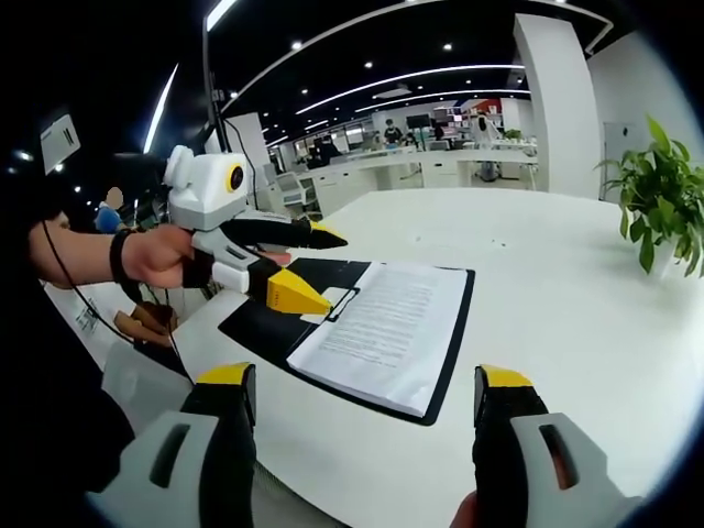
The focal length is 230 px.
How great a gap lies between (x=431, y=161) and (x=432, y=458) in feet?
8.085

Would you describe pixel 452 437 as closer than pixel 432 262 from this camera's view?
Yes

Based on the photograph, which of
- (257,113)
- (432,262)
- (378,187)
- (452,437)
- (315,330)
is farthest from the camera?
(257,113)

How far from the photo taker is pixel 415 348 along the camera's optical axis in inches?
11.84

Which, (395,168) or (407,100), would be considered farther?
(407,100)

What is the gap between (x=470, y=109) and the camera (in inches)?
203.65

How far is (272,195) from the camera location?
11.416 feet

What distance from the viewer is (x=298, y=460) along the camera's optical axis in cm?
19.5

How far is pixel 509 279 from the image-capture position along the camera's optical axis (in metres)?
0.380

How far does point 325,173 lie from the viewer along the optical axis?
2.844 m

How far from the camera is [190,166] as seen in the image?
0.144 m

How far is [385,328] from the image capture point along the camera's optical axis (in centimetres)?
34.9

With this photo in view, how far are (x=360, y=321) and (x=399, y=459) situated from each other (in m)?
0.229

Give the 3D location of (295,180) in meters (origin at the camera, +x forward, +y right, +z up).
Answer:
(3.164, -0.964, 1.299)

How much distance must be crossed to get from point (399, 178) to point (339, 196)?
4.302 feet

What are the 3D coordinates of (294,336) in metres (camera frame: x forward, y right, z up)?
(0.391, -0.118, -0.119)

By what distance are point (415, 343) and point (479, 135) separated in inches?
176.70
